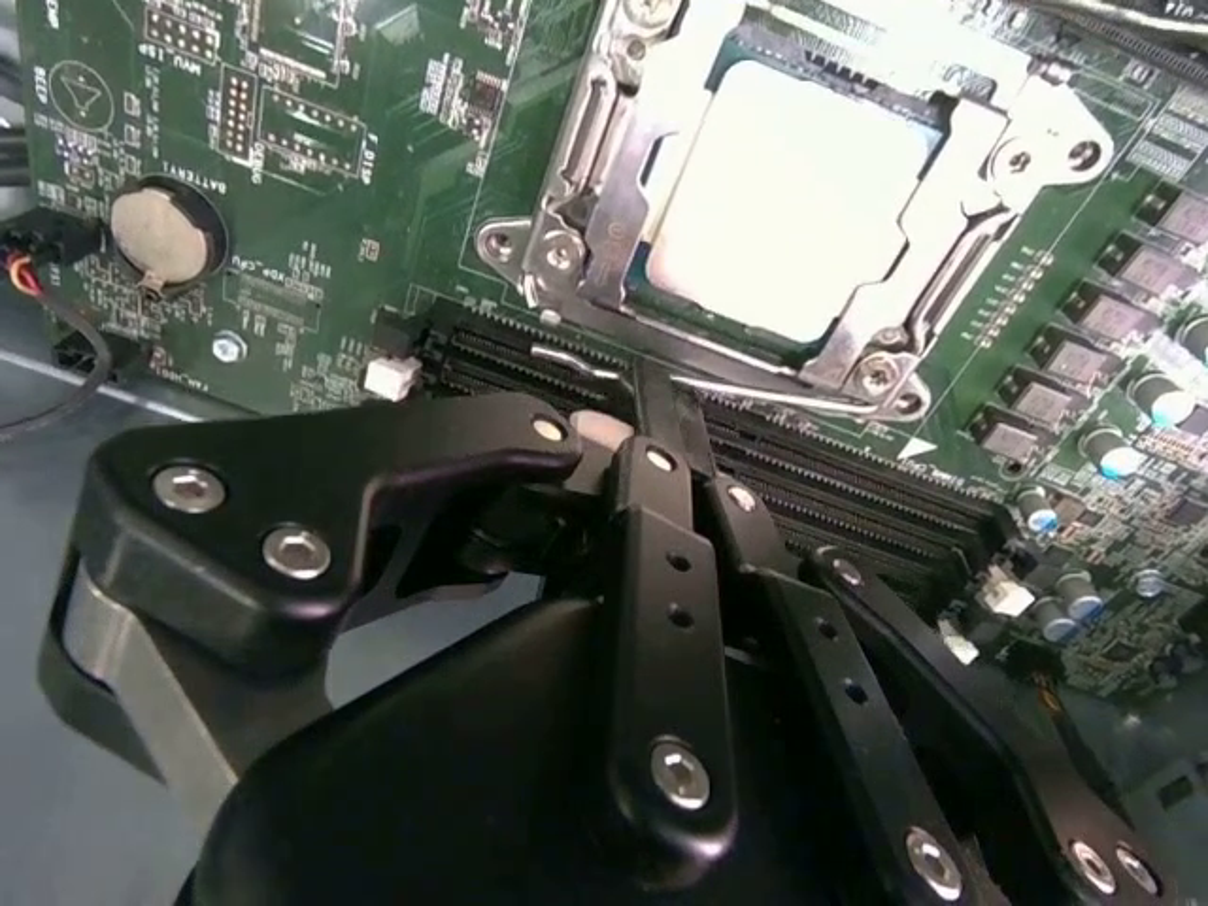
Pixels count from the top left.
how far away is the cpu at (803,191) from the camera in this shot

It's 5.3 in away.

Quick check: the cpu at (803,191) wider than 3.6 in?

No

